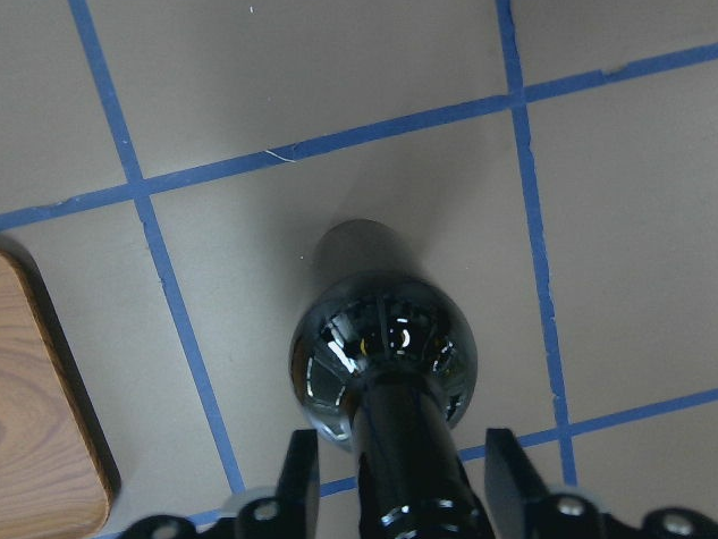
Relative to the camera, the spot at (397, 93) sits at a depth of 320 millimeters.
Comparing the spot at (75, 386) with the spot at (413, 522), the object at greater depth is the spot at (75, 386).
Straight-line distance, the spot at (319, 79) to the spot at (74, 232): 179 millimeters.
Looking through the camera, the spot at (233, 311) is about 352 millimeters away.
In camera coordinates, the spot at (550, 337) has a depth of 366 millimeters.
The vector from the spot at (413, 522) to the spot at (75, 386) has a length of 319 millimeters.
